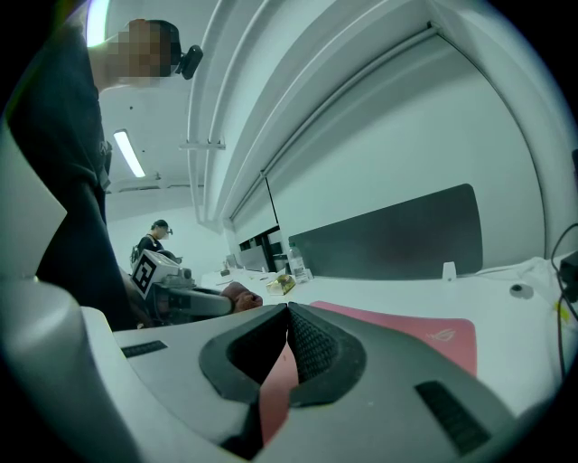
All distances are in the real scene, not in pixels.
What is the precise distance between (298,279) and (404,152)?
0.795m

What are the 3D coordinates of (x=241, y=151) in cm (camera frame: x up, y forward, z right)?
(82.4, 121.7, -47.9)

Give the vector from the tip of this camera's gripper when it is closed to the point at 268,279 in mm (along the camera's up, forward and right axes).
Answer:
(-269, 811, -136)

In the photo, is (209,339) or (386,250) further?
(386,250)

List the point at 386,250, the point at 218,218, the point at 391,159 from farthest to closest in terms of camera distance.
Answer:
the point at 218,218
the point at 391,159
the point at 386,250

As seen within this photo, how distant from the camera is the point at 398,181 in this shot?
51.1 cm

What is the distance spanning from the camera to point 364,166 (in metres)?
0.624

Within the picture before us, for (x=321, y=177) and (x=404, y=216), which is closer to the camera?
(x=404, y=216)

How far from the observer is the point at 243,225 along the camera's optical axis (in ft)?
7.393

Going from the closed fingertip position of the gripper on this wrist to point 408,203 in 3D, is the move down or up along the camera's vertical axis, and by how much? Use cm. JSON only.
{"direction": "up", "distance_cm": 13.9}

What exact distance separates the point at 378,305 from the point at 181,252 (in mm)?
3566

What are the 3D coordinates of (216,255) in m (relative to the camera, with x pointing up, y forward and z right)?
(-0.510, 2.944, -1.693)

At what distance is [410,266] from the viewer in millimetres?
336

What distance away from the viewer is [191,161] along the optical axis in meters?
1.123

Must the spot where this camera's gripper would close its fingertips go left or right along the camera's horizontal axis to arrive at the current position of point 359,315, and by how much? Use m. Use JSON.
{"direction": "right", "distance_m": 0.190}

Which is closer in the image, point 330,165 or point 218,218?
point 330,165

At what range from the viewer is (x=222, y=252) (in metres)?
3.008

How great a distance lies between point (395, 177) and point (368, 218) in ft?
1.066

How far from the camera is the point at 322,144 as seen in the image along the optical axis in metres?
0.781

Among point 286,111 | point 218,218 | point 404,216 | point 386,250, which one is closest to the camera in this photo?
point 404,216

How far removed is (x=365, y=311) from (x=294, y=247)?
44.5 cm

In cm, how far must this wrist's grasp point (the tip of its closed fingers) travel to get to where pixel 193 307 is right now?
15.0

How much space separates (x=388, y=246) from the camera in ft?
1.257

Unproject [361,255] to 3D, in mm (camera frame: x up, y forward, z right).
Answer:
(-81, 467, 266)

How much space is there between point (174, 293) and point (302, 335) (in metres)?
0.194

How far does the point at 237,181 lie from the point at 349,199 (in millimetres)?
1355

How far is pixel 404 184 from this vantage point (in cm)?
49.4
